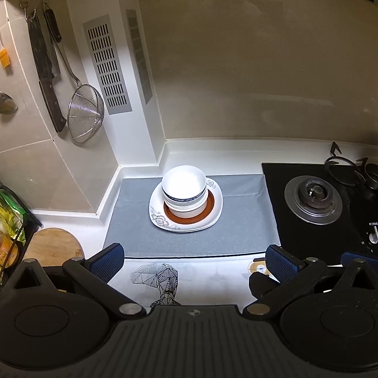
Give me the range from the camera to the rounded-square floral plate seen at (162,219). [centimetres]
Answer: 60.8 cm
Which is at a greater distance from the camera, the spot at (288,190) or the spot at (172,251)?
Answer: The spot at (288,190)
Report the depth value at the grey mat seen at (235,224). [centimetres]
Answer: 59.7 cm
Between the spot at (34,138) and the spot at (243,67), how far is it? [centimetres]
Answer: 63.3 cm
